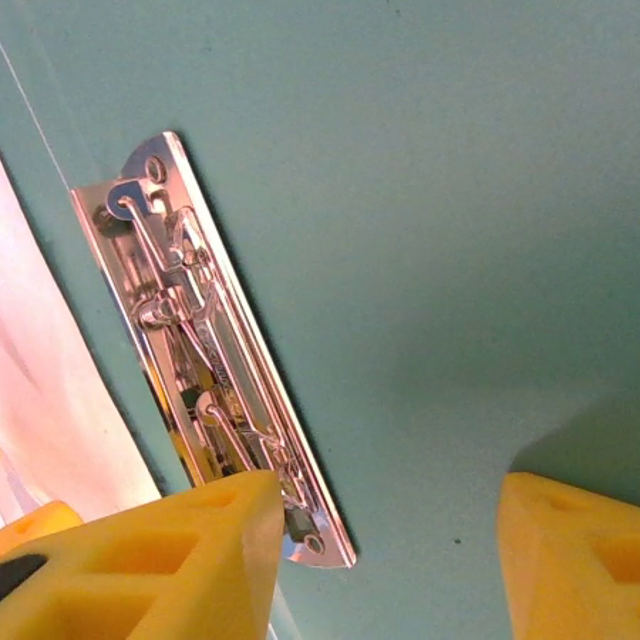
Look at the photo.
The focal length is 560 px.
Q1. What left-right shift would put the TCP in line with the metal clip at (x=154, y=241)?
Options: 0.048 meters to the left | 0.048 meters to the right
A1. 0.048 meters to the left

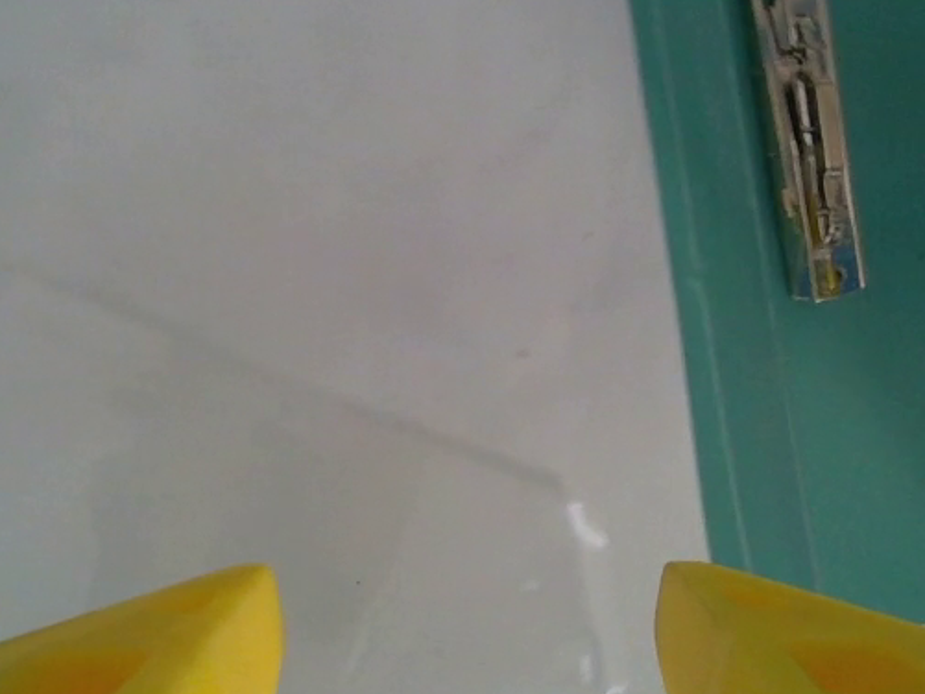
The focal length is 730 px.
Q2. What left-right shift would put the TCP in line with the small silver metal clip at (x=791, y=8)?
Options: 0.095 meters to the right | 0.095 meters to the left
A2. 0.095 meters to the right

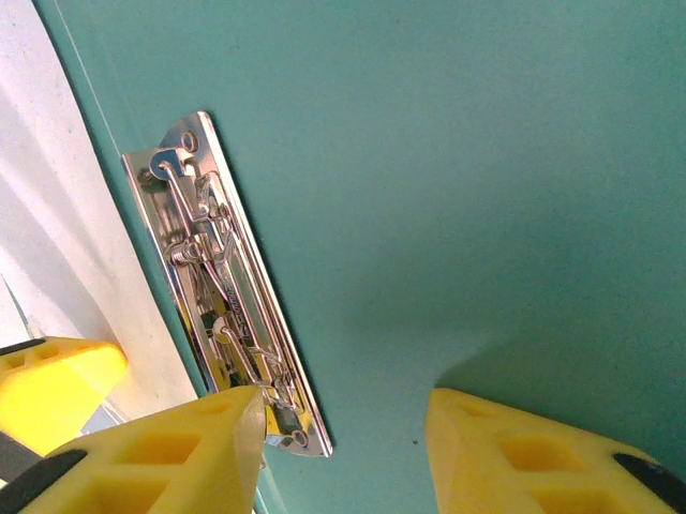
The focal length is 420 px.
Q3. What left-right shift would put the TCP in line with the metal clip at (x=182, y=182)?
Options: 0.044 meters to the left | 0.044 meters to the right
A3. 0.044 meters to the left

